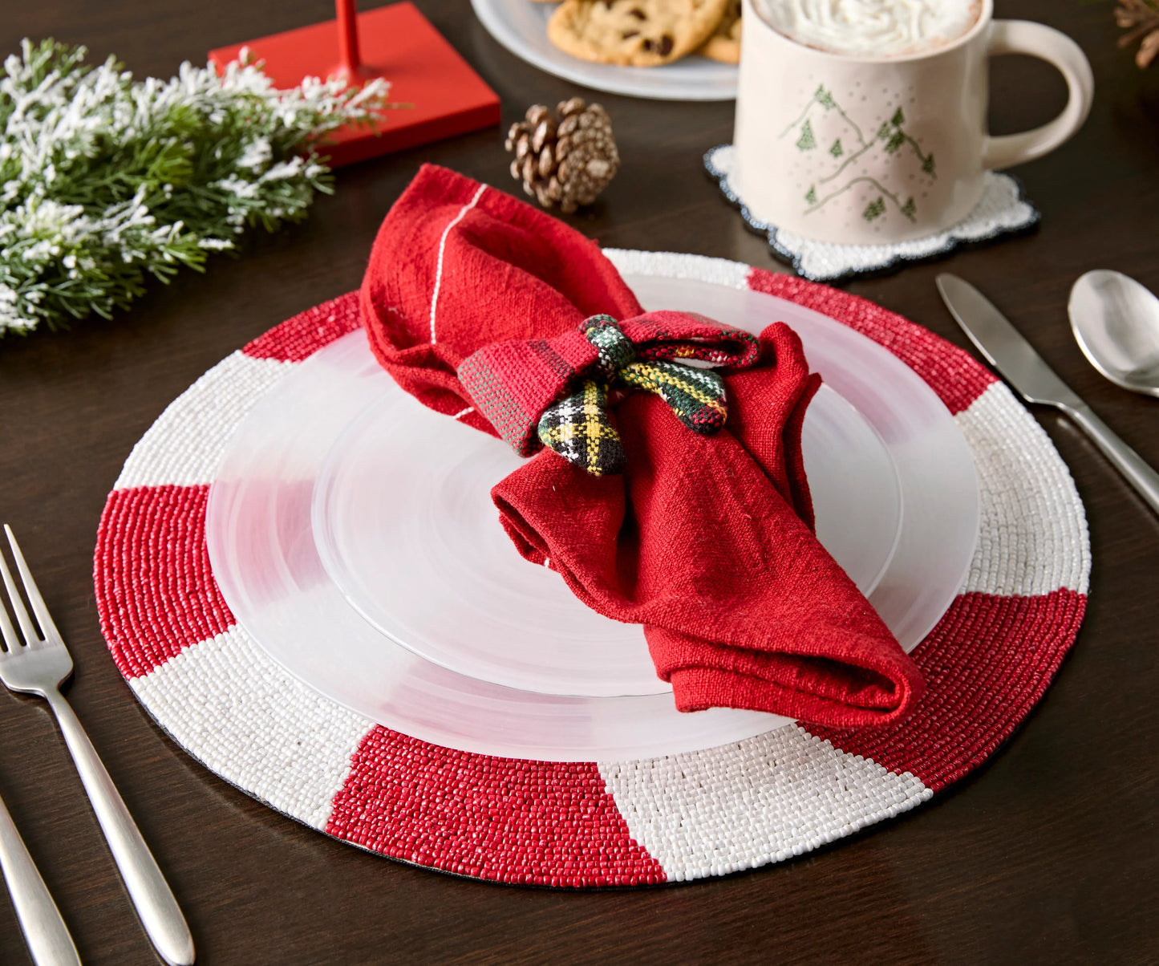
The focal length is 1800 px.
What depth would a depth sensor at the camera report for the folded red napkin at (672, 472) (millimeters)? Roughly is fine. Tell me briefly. I'd say 630 mm.
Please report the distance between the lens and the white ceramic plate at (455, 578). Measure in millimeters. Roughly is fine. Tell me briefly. The camera is 667 mm from the white ceramic plate at (455, 578).
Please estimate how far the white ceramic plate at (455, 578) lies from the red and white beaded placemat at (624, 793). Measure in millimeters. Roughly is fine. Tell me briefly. Around 108 mm.
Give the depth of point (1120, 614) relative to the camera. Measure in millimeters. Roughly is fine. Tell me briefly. That's 675 mm.
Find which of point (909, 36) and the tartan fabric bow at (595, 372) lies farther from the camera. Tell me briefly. Point (909, 36).
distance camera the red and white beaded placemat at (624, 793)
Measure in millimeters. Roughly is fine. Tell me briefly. 610 mm, roughly.
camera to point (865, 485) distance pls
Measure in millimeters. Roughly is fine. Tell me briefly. The camera is 701 mm from point (865, 485).
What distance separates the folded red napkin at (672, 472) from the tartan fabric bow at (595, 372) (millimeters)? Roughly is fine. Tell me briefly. That's roughly 51 mm.
